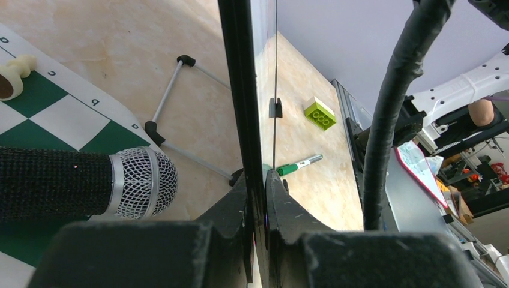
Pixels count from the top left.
After mirroring the image left-to-right, which would appear higher, the microphone or the pawn? the pawn
To open up the sideways distance to the microphone, should the arm shift right or left as seen by the wrist camera? right
Measuring x from the photo's centre, increasing to the right, is the pawn's horizontal error positive or negative? negative
